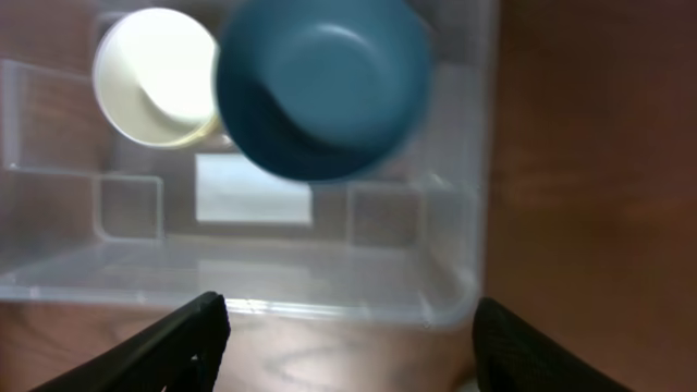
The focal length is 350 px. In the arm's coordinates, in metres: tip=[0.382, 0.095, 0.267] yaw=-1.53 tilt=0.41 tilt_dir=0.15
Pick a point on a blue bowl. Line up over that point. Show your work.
Blue bowl: pixel (322, 74)
Spot straight below the gripper: (359, 221)
Offset right in the picture: about -0.034 m
Offset up in the picture: about 0.141 m
Picture right, in the arm's axes = (cos(yaw), sin(yaw)) = (cos(-1.53), sin(-1.53)) = (0.041, -0.999)
Picture up, in the arm's axes = (-sin(yaw), cos(yaw)) = (0.999, 0.041)
Move = offset right * picture right + offset up * picture up = -0.034 * (0.041, -0.999) + 0.141 * (0.999, 0.041) = (0.139, 0.040) m
Target = tip + move = (0.382, 0.095) + (0.139, 0.040) = (0.521, 0.135) m
Distance to move = sqrt(0.139^2 + 0.040^2) = 0.145 m
Lined up before moving (within 0.02 m)? 0.145 >= 0.02, so no
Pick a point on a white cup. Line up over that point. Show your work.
White cup: pixel (156, 56)
Spot straight below the gripper: (359, 221)
Offset right in the picture: about -0.198 m
Offset up in the picture: about 0.163 m
Picture right, in the arm's axes = (cos(yaw), sin(yaw)) = (cos(-1.53), sin(-1.53)) = (0.041, -0.999)
Picture up, in the arm's axes = (-sin(yaw), cos(yaw)) = (0.999, 0.041)
Move = offset right * picture right + offset up * picture up = -0.198 * (0.041, -0.999) + 0.163 * (0.999, 0.041) = (0.155, 0.204) m
Target = tip + move = (0.382, 0.095) + (0.155, 0.204) = (0.537, 0.299) m
Distance to move = sqrt(0.155^2 + 0.204^2) = 0.256 m
Lined up before moving (within 0.02 m)? 0.256 >= 0.02, so no
